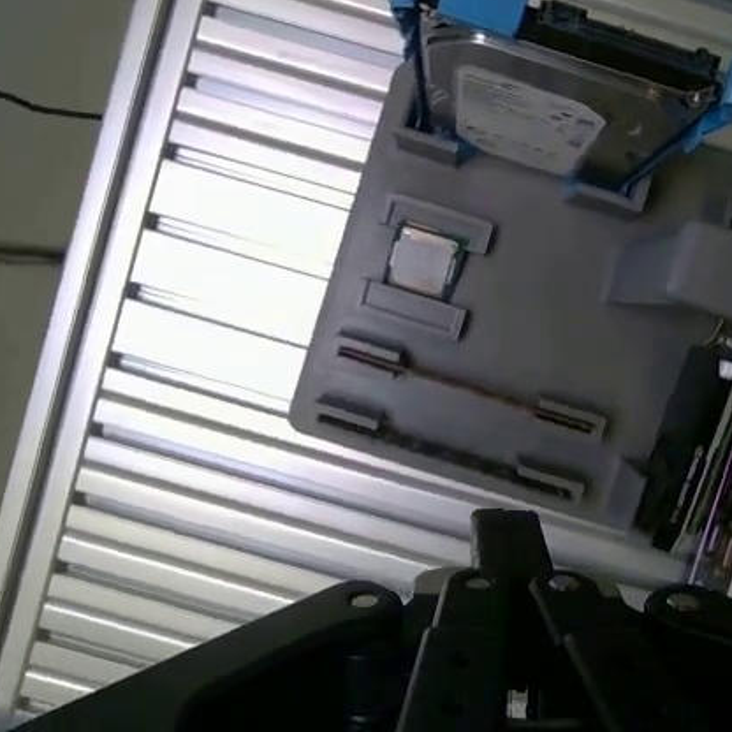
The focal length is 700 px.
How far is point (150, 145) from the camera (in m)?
0.372
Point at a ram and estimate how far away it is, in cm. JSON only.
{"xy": [483, 393], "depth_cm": 36.7}
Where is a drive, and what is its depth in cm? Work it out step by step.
Location: (562, 108)
Edges: (403, 35), (700, 139)
Span in pixels = sqrt((700 - 403)^2 + (139 - 35)^2) = 315 px
Physical span ≈ 11.1 cm
Distance from the camera = focal length * physical span / span in pixels = 700 * 11.1 / 315 = 24.7 cm
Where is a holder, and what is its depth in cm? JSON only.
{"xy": [544, 312], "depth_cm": 36.9}
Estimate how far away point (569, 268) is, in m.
0.369
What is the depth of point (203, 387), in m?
0.378
